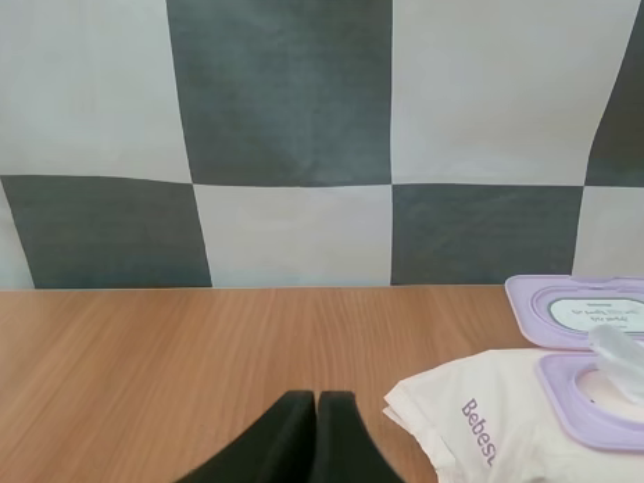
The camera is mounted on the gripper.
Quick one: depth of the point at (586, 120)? I'd say 383 mm.
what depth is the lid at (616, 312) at Looks like 282 mm.
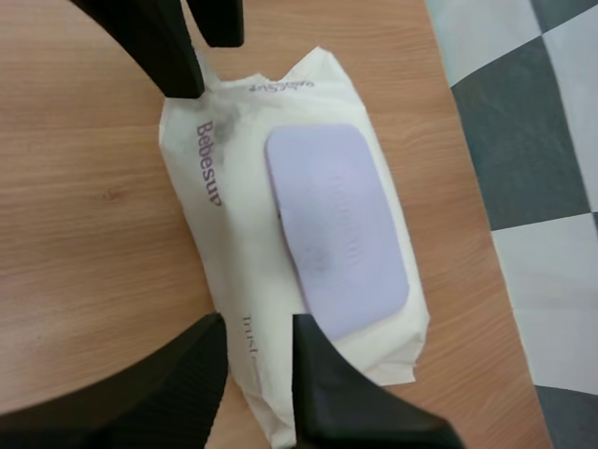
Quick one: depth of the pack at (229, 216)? I'd say 180 mm.
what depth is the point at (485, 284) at Looks like 347 mm.
